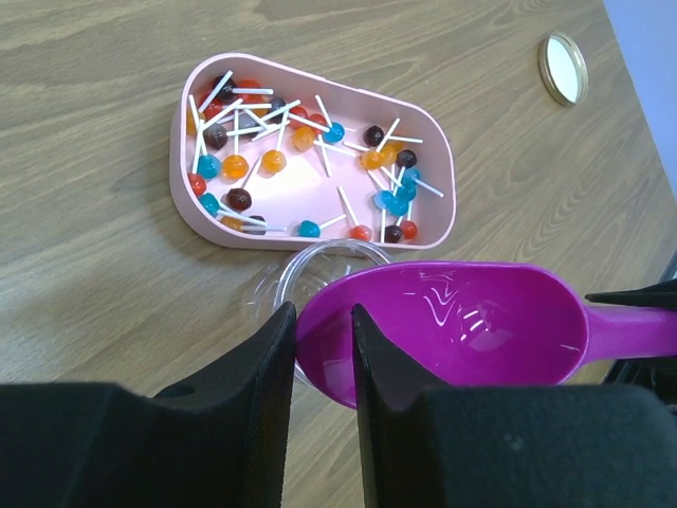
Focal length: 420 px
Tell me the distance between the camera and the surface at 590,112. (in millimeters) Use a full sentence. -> The surface at 590,112 has a depth from the camera of 521 millimeters.
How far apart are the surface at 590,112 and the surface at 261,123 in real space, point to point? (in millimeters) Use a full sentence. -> The estimated distance from the surface at 261,123 to the surface at 590,112 is 471 millimeters.
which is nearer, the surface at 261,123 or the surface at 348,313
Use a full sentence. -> Between the surface at 261,123 and the surface at 348,313, the one closer to the camera is the surface at 348,313.
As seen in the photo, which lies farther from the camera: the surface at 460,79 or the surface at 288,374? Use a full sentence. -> Depth comparison of the surface at 460,79 and the surface at 288,374: the farther is the surface at 460,79.
